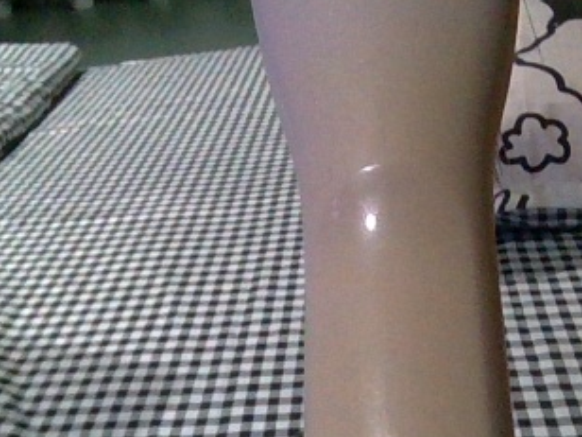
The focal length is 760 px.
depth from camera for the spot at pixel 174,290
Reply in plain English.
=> Close to 84.6 cm.
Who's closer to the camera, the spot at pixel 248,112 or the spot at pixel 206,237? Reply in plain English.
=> It's the spot at pixel 206,237.
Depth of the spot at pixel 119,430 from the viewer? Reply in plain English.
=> That's 65.4 cm.
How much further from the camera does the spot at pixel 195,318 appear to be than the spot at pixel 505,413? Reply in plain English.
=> Depth difference is 71.4 cm.
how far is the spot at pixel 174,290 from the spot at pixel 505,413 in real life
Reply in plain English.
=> Close to 78.6 cm.
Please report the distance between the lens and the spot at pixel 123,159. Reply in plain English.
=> 119.9 cm, roughly.
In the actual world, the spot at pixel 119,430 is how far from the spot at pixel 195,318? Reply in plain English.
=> Somewhere around 16.7 cm.
